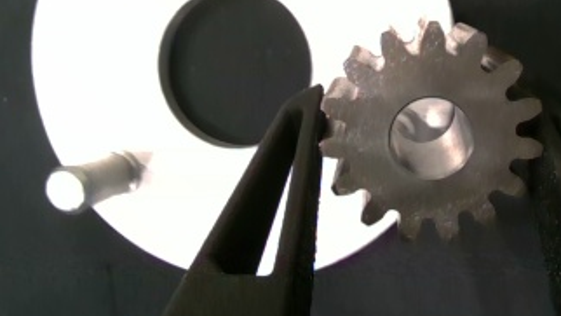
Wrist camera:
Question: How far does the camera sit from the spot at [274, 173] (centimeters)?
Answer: It's 9.9 cm away.

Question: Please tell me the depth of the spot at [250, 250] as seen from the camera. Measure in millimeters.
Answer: 89 mm, roughly.

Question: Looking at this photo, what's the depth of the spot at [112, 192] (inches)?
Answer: Roughly 7.1 in from the viewpoint.

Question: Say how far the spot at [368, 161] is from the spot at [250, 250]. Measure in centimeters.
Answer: Approximately 2.8 cm.

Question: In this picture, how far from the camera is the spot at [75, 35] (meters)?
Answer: 0.189 m.

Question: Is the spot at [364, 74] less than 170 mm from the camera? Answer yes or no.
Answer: yes

